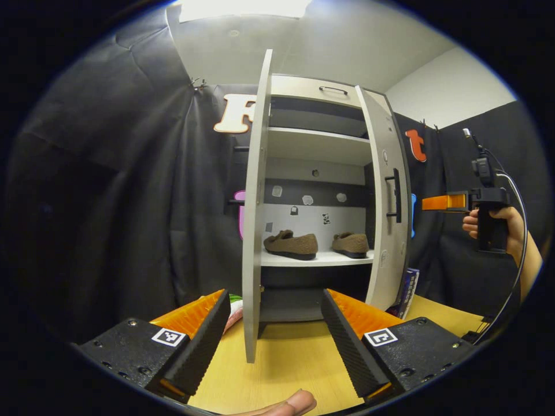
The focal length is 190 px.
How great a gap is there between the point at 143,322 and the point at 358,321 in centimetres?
12.6

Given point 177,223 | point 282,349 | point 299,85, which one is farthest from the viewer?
point 177,223

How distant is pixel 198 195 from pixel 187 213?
0.112 metres

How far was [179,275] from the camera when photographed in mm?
695

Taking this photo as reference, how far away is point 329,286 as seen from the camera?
70.2 centimetres

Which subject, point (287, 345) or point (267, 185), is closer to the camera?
point (287, 345)

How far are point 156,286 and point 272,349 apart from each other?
0.515 metres

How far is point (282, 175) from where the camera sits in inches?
30.25

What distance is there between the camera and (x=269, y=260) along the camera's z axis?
49.5 centimetres

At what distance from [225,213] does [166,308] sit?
1.884ft

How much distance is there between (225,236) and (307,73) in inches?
79.32

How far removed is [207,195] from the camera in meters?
0.811

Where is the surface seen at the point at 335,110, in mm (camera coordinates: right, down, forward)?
(228, -436, 608)

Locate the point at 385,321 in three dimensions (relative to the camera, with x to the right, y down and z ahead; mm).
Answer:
(66, 78, 77)

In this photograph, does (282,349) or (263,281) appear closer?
(282,349)

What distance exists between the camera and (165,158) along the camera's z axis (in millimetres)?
665

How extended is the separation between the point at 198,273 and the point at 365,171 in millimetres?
977

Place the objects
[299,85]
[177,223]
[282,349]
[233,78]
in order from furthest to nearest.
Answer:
[233,78] → [177,223] → [299,85] → [282,349]

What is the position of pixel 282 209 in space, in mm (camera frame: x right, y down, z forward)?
(23, 7, 761)

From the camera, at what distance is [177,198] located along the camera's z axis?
0.742 meters

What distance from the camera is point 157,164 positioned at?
0.625 m

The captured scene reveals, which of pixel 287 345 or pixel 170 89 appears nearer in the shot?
pixel 287 345

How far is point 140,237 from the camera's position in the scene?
1.733 feet
